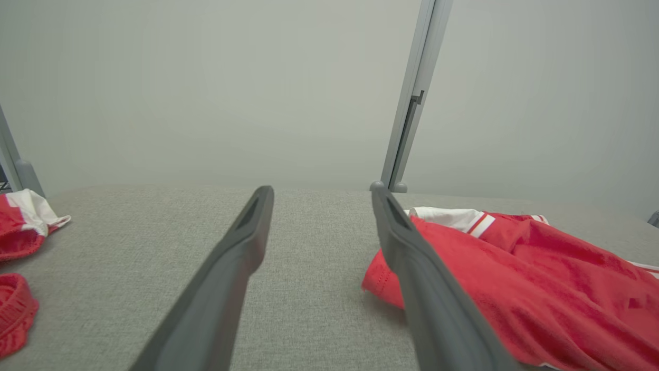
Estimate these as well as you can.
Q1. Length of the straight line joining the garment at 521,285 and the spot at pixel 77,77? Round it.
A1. around 88cm

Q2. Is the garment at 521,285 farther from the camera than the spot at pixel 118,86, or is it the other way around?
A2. the spot at pixel 118,86

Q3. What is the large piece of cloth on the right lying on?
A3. It is lying on a grey, fabric-like surface.

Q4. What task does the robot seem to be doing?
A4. Handling or folding clothes

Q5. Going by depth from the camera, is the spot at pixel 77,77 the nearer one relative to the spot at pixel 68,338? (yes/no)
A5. no

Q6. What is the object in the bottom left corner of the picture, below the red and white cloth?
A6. It is a rounded red object that looks woven or ribbed, partly cut off by the edge of the picture.

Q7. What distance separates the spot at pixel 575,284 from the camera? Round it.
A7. around 25cm

